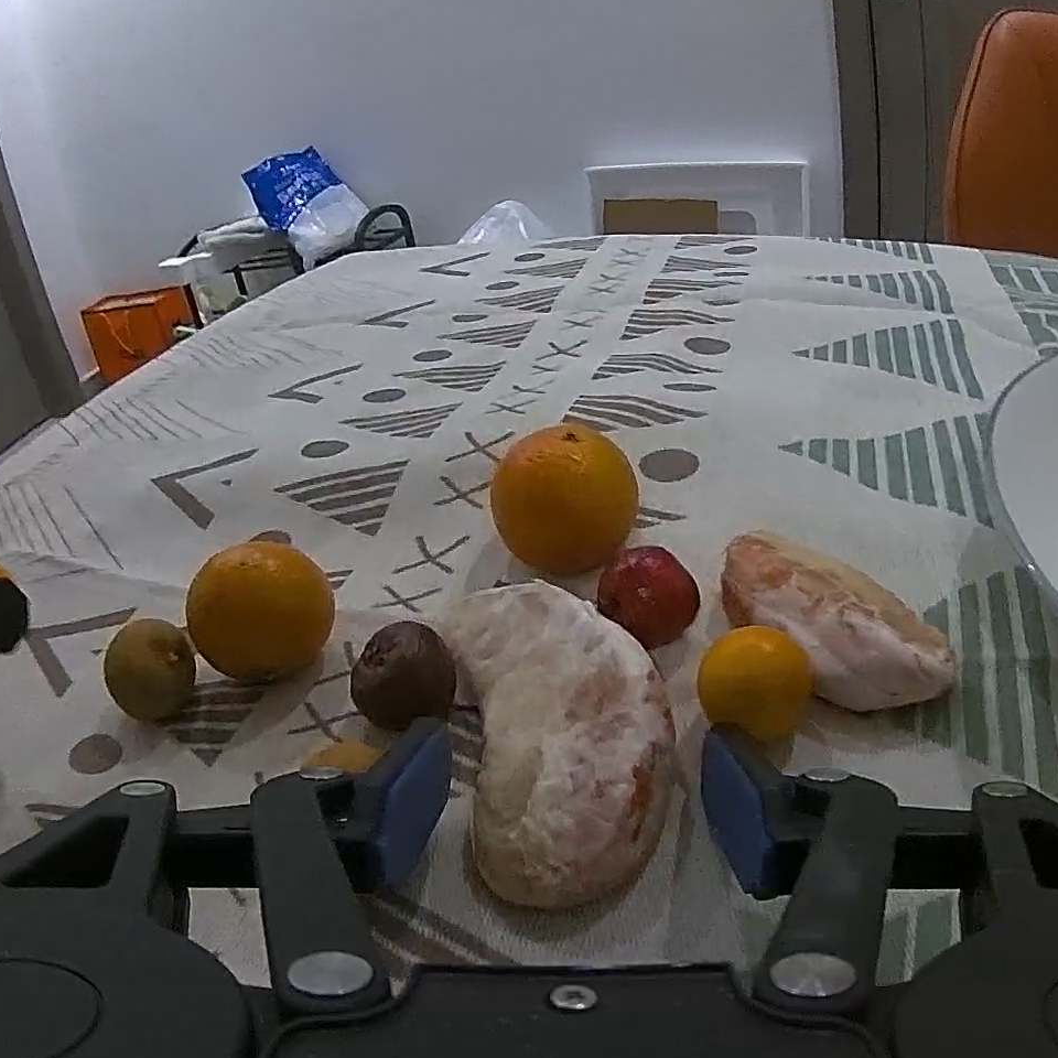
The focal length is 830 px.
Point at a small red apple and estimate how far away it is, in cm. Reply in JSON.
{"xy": [650, 595], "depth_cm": 19.4}
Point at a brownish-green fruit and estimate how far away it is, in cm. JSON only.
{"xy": [149, 660], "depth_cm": 19.3}
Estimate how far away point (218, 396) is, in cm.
37.6
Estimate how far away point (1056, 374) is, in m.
0.213
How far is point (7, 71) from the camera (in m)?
1.826
